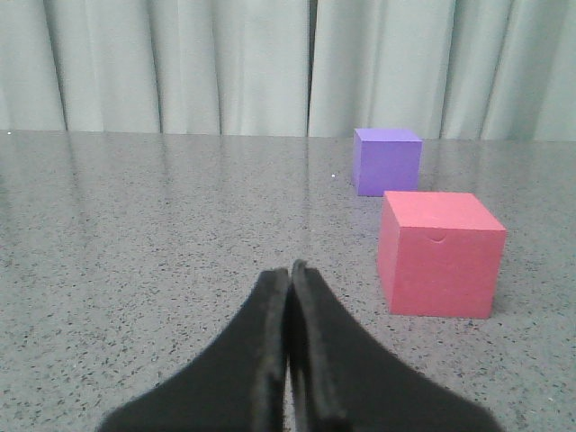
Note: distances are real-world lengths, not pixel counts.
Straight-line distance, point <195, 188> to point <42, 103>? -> roughly 15.8in
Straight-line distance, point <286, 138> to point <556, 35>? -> roughly 17.0in
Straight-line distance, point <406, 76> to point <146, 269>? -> roughly 20.3in
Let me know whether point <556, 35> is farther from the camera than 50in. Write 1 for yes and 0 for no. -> 0
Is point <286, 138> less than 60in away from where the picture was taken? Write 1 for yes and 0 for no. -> 1
